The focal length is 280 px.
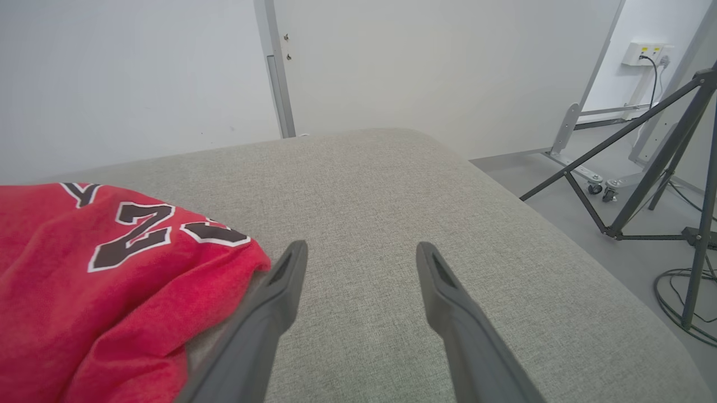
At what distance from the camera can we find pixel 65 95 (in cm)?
47.5

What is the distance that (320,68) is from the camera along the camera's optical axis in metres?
0.61

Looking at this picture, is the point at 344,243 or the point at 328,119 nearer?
the point at 344,243

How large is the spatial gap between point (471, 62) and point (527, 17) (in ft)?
0.57

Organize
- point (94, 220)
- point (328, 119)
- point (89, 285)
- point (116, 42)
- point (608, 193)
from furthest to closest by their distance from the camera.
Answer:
point (608, 193) > point (328, 119) > point (116, 42) > point (94, 220) > point (89, 285)

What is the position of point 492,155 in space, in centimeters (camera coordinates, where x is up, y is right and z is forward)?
(16.1, 46.5, 94.5)

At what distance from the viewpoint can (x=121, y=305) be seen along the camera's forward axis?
13.7 centimetres

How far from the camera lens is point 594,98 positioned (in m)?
1.19

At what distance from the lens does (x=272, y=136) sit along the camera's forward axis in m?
0.64

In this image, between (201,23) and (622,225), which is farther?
(622,225)

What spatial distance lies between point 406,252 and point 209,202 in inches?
7.75

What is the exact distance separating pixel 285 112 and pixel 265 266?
1.685 ft

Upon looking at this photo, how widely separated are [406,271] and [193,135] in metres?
0.58

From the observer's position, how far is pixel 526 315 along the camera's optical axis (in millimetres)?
184

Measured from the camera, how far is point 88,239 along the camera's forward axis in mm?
170

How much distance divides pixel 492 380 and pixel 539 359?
0.477 feet

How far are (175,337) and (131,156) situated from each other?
0.60m

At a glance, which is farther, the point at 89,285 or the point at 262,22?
the point at 262,22

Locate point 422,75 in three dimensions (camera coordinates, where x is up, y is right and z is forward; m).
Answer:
(0.323, 0.166, 0.696)

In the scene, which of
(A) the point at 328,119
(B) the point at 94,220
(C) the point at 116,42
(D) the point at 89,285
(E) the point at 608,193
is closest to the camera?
(D) the point at 89,285

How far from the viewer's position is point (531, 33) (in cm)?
70.8

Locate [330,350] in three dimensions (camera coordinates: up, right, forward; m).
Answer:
(-0.090, -0.016, 0.165)

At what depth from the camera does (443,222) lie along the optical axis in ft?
0.84
